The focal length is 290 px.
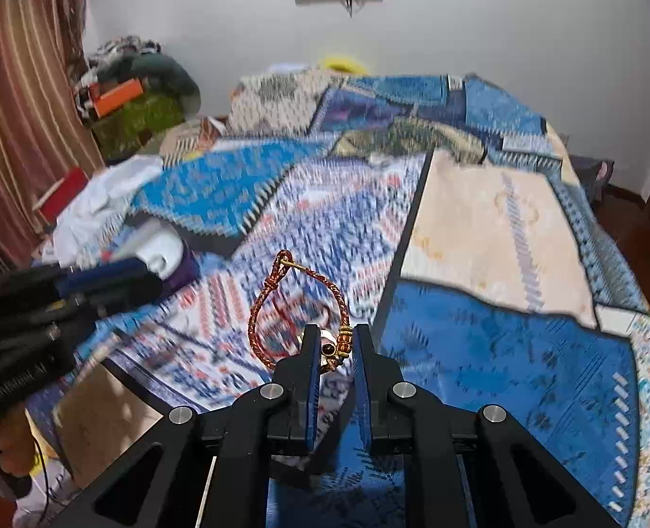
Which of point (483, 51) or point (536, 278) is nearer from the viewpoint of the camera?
point (536, 278)

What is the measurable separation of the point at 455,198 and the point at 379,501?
25.3 centimetres

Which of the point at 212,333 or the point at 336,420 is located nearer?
the point at 336,420

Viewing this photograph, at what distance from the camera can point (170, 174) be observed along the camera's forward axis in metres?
0.367

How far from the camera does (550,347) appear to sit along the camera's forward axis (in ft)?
0.450

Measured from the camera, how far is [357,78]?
0.654 m

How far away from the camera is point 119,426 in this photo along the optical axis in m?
0.118

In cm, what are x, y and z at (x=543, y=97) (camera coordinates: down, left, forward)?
(-84.7, -110.6, 99.8)

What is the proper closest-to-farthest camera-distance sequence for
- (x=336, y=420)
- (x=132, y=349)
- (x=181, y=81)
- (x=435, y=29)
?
(x=336, y=420) < (x=132, y=349) < (x=435, y=29) < (x=181, y=81)

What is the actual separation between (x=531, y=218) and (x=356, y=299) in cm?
21.0

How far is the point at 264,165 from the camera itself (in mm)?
385

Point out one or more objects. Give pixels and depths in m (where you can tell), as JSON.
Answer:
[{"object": "tin", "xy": [170, 252], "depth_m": 0.252}, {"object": "red-orange braided bracelet", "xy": [265, 324]}]

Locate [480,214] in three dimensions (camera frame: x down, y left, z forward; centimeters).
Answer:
(-4.7, -14.8, 24.8)

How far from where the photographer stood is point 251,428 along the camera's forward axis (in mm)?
63

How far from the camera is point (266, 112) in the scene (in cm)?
57.9

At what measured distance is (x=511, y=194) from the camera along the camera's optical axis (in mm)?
272

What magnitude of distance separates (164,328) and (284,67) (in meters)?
0.766

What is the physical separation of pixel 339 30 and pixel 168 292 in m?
1.435
